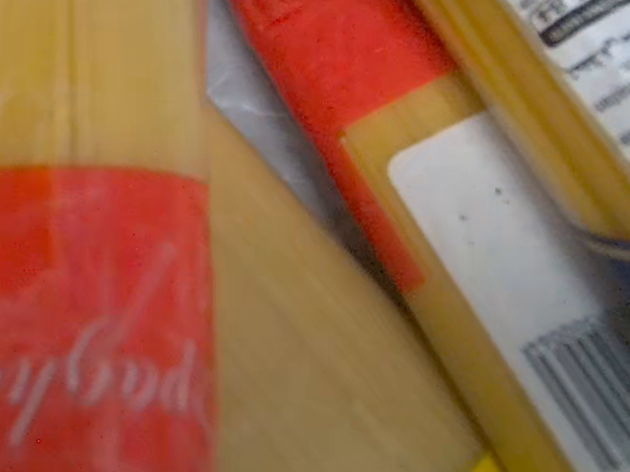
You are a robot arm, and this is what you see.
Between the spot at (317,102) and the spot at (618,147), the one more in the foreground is the spot at (618,147).
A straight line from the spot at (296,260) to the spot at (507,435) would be 43 mm long.
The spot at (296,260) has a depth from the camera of 139 mm.
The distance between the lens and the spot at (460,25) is 135 mm.
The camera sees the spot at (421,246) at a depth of 142 mm.
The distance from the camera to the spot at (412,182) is 142 mm.
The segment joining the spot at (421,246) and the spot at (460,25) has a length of 40 mm.
